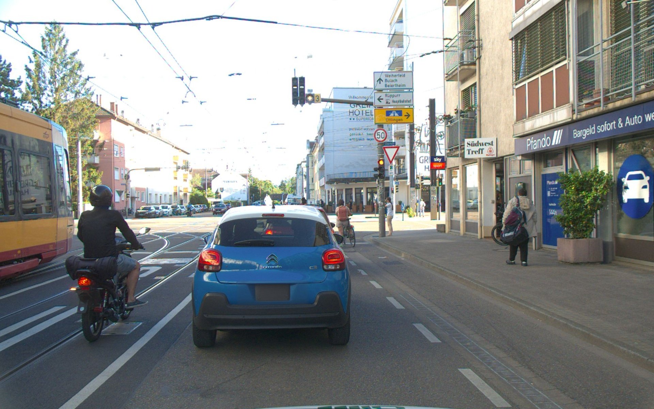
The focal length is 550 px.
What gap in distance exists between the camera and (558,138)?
12.7 meters

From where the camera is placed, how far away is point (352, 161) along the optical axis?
74.2 m

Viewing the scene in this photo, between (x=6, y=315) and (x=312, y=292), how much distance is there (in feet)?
16.3

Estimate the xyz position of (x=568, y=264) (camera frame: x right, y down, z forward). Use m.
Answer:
(4.85, 1.24, 11.30)

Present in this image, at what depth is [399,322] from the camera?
288 inches

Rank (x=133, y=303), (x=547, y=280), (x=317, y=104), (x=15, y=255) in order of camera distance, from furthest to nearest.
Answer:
1. (x=317, y=104)
2. (x=15, y=255)
3. (x=547, y=280)
4. (x=133, y=303)

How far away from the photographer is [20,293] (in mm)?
9575

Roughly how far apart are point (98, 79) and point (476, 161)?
43.0 feet

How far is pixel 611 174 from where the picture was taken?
36.0 feet

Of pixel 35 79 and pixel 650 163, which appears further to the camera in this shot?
pixel 35 79

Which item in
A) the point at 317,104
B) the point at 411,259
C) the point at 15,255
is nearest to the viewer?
the point at 15,255

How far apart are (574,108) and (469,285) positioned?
457cm

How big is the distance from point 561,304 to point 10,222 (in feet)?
30.8

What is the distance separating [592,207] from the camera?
11.4 metres

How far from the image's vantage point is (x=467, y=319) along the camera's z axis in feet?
24.3

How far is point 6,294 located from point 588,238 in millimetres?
11137

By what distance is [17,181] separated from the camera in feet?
35.0

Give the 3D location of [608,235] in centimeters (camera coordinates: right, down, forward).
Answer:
(583, 69, 1162)

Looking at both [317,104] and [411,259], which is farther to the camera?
[317,104]

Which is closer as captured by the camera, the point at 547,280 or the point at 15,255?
the point at 547,280

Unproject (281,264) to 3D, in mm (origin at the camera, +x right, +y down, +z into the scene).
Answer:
(-509, 613, 5559)

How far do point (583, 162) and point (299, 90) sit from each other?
13.0 meters

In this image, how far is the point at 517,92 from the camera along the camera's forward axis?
14.7 meters
